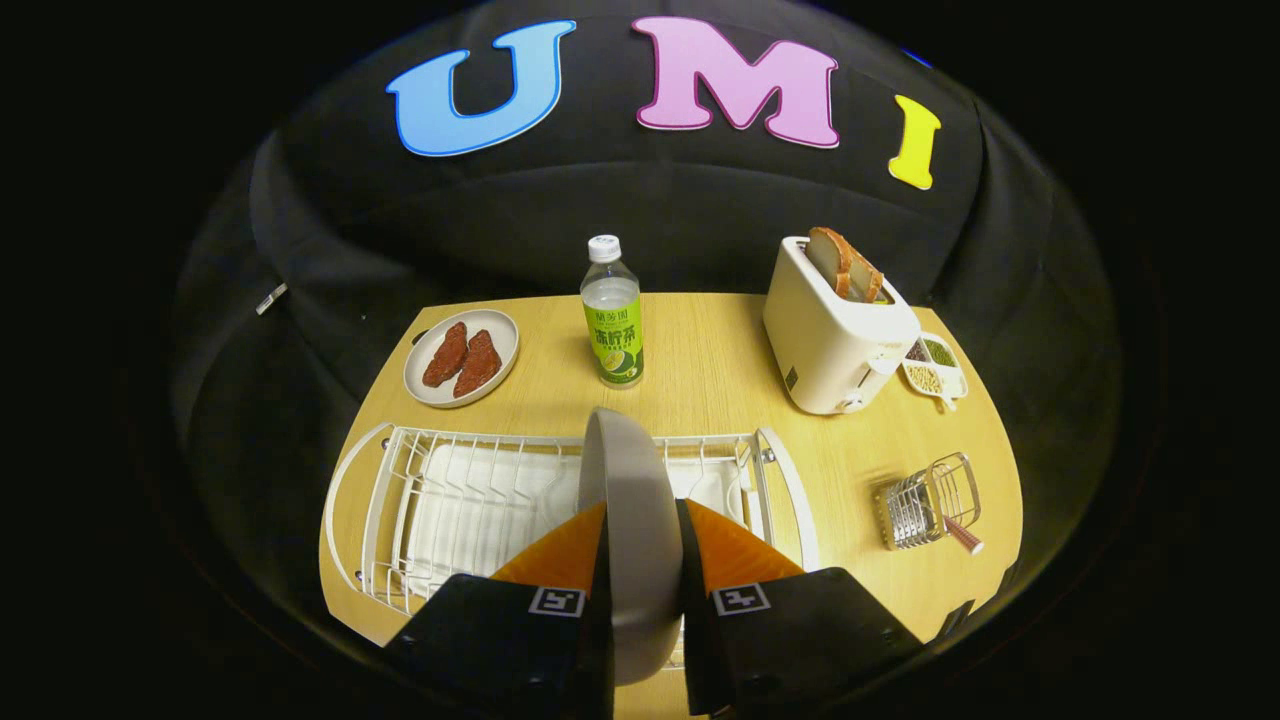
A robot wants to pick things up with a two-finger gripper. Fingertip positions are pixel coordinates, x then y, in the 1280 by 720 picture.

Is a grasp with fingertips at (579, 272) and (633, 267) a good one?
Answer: Yes

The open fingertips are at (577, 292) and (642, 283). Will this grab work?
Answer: No

